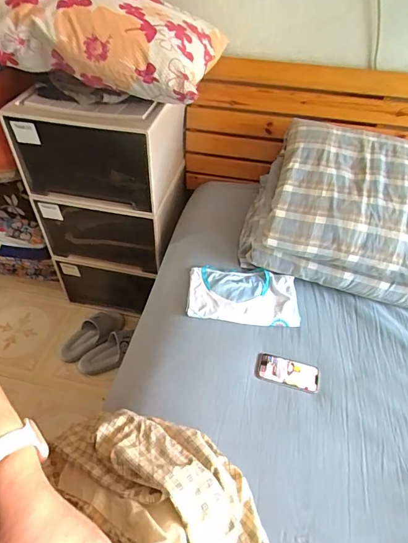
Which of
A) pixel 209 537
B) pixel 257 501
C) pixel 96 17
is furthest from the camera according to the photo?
pixel 96 17

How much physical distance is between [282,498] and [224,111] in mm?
1159

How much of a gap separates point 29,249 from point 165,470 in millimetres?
1105

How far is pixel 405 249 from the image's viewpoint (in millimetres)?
948

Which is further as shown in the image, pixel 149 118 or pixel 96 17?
pixel 149 118

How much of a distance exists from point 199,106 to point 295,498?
1184 mm

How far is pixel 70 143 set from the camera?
107.3 centimetres

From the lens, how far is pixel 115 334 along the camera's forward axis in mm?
1485

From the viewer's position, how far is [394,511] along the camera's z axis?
0.74m

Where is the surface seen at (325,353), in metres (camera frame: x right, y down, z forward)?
(0.311, 0.210, 0.978)

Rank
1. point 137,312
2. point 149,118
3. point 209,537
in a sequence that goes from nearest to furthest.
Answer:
1. point 209,537
2. point 149,118
3. point 137,312

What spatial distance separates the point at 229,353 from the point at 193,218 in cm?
75.9

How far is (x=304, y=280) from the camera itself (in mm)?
1112

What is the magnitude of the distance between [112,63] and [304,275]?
73.8 centimetres

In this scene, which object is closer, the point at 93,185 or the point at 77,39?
the point at 77,39

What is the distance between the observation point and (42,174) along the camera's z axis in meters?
1.17

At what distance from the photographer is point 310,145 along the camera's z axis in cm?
109.9

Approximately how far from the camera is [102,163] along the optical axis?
1.10 meters

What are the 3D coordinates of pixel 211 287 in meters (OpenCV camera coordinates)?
(0.020, 0.046, 1.077)

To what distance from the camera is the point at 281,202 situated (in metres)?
1.00

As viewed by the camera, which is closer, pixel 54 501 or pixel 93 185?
pixel 54 501

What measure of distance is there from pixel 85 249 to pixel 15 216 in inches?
12.95

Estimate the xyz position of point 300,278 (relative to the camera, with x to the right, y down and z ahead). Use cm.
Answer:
(28.0, 2.2, 110.7)
